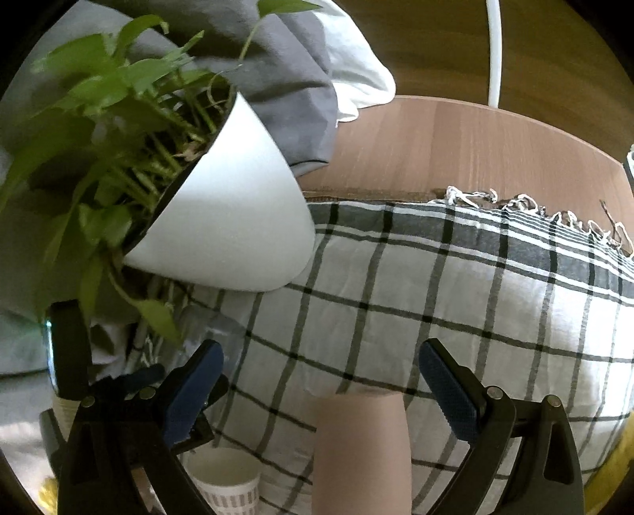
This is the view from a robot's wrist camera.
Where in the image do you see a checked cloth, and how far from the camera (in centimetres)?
(455, 285), 17.7 cm
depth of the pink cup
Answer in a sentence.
That's 11.5 cm.
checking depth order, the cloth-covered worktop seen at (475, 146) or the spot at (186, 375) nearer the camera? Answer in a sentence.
The closer one is the spot at (186, 375).
